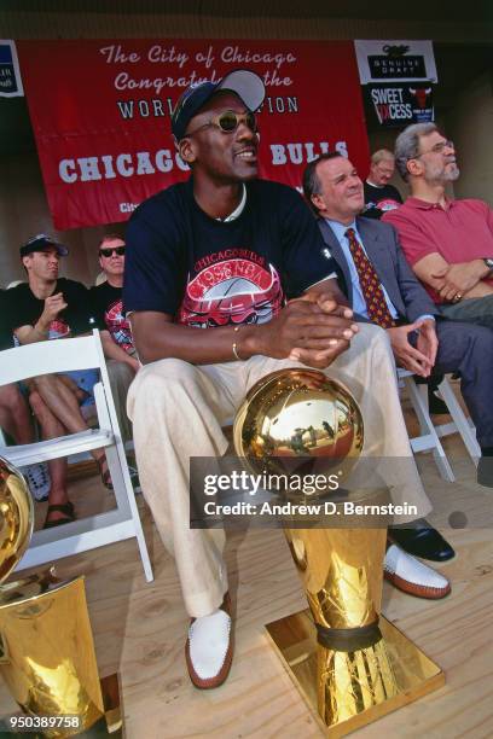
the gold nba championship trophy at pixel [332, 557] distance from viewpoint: 1.03 m
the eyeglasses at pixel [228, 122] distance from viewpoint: 1.48 m
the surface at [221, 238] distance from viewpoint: 1.51 m
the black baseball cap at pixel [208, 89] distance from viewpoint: 1.48 m
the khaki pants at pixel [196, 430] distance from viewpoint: 1.23 m
